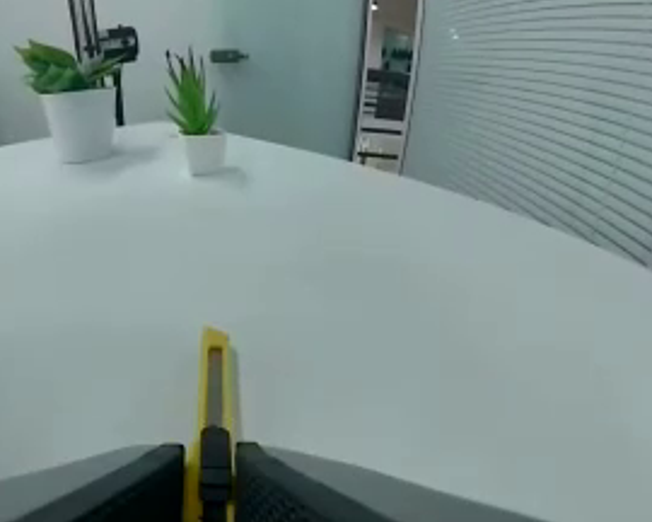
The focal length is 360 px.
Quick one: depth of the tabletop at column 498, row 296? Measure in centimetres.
25.1 cm
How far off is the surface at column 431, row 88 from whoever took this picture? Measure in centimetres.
126.1 cm
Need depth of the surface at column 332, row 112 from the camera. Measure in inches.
90.2 in
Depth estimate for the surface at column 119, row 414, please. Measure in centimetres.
12.0 cm
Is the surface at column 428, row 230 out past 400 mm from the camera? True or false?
false
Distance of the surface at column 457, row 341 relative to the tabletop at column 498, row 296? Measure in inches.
2.8 in
